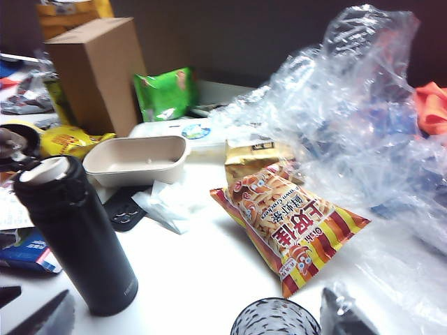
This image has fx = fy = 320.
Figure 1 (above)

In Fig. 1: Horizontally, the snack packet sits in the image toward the right.
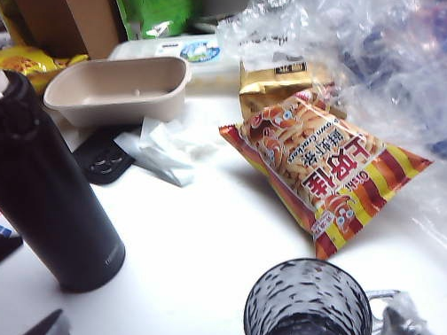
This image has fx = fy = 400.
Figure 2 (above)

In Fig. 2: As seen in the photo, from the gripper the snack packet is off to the right.
